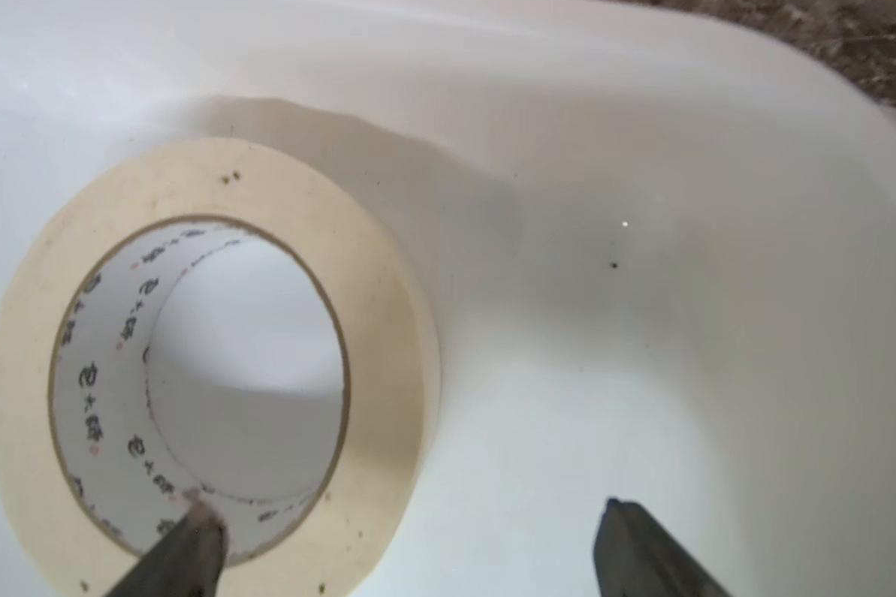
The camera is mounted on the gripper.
Prompt: The distance from the gripper fingertips to the roll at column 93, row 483 is what?
Response: 9.2 cm

